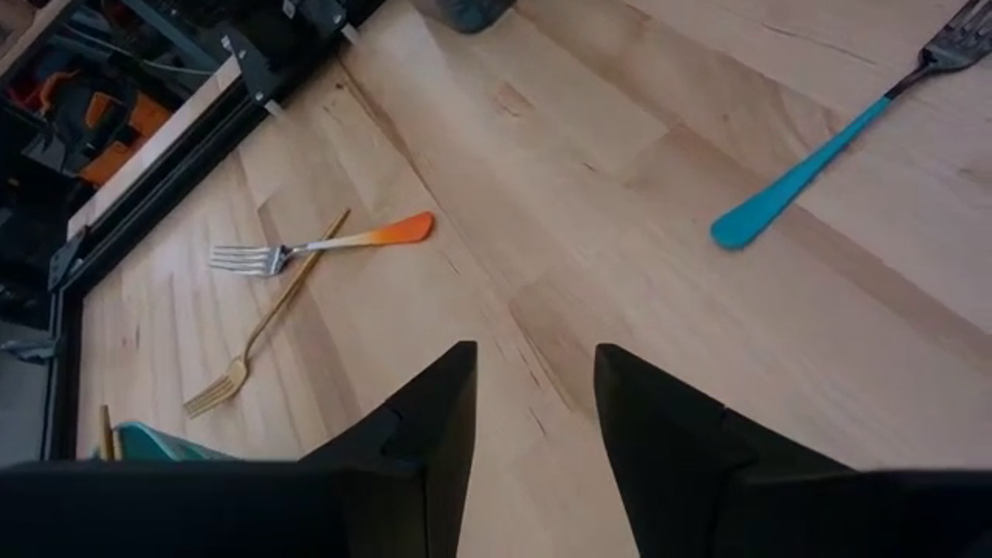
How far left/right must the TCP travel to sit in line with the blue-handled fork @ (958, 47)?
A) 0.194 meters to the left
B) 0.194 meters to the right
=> B
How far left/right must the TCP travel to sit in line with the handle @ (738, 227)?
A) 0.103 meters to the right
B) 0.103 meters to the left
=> A
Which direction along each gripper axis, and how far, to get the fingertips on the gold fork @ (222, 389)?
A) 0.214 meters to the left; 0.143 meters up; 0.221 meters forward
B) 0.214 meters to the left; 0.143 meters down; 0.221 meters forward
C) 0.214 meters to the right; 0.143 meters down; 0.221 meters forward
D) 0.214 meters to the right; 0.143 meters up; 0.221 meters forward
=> B
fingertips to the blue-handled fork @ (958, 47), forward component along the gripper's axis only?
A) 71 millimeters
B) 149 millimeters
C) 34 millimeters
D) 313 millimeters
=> B
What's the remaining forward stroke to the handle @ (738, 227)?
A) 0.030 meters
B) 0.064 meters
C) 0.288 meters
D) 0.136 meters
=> D
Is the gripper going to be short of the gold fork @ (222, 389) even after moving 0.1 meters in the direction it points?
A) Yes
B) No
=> A
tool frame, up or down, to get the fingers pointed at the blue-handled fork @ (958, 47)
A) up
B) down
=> A
